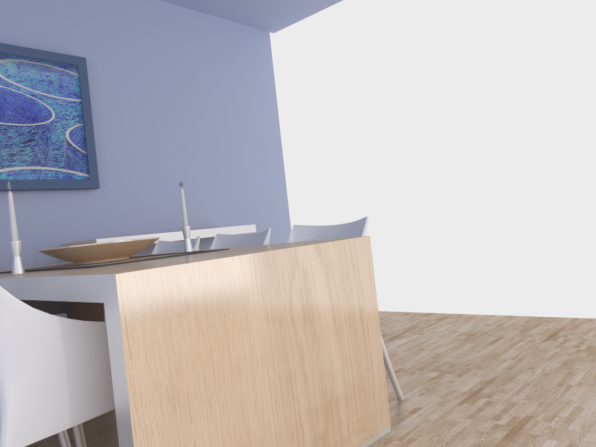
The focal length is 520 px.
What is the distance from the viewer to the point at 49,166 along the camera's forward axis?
330 centimetres

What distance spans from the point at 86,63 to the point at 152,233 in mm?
1273

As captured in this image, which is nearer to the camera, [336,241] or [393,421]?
[336,241]

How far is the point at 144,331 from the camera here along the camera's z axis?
1197 mm

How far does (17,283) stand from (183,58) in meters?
3.07

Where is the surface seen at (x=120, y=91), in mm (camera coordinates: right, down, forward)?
(-1302, -973, 3791)

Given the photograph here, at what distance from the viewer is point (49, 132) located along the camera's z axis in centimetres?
332

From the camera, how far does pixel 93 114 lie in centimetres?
362

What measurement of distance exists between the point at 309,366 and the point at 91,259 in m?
1.07

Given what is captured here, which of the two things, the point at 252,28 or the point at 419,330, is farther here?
the point at 252,28

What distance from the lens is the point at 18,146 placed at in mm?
3173

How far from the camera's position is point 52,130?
10.9 ft

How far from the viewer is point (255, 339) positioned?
4.74ft

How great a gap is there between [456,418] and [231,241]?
1.46m

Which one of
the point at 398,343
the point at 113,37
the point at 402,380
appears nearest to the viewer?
the point at 402,380

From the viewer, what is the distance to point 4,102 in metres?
3.14

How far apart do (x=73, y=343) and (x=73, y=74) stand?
2.76 metres

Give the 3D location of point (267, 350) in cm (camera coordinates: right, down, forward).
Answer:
(-9, 36, 147)

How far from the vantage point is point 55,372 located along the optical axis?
1.19m

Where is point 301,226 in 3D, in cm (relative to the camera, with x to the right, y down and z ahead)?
(2, 2, 246)

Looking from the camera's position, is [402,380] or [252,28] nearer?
[402,380]

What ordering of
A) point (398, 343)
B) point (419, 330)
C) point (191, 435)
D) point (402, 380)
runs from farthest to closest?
point (419, 330) → point (398, 343) → point (402, 380) → point (191, 435)

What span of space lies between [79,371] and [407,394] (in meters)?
1.48
